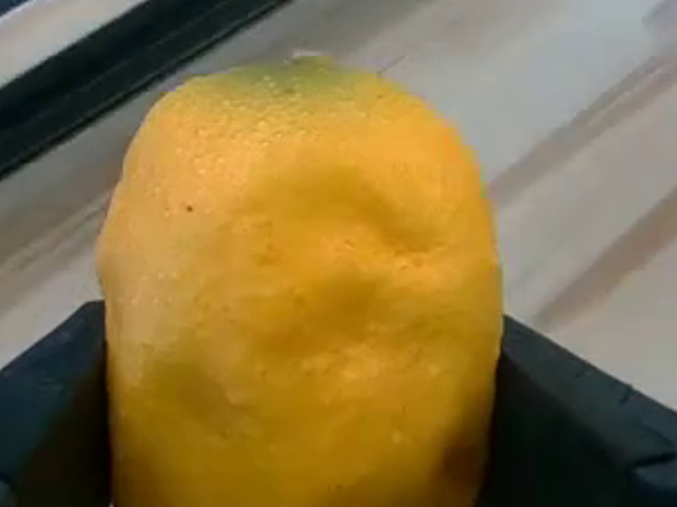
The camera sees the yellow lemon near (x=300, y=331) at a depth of 7.7 cm.
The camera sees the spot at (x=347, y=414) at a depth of 7.9 cm.
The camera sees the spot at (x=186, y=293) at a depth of 7.7 cm.
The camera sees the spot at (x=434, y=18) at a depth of 24.7 cm.
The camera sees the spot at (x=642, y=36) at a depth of 26.8 cm.
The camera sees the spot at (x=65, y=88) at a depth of 20.1 cm.
